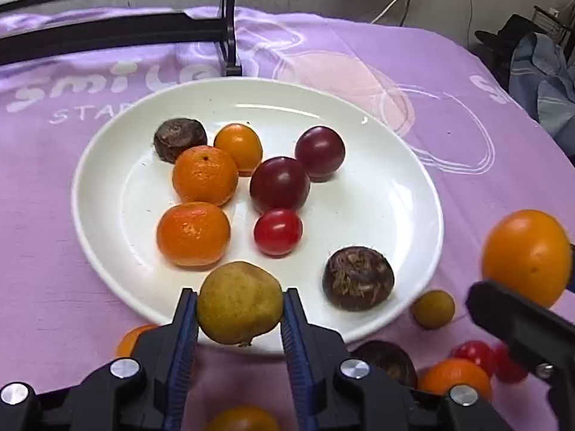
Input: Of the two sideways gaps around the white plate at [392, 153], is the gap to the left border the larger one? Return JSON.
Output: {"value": "yes"}
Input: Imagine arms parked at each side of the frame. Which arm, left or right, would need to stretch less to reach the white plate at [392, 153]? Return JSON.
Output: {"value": "right"}
